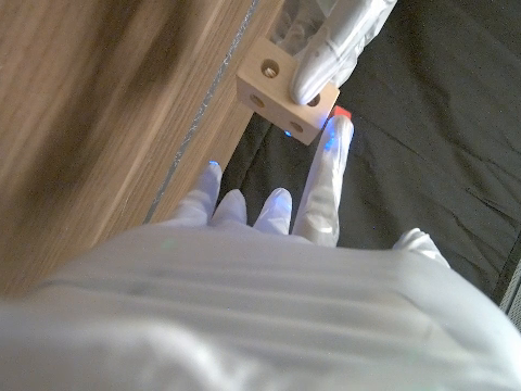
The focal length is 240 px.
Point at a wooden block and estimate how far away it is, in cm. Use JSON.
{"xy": [297, 115], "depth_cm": 14.6}
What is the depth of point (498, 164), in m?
0.66
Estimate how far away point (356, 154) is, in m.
0.64
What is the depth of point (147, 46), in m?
0.21
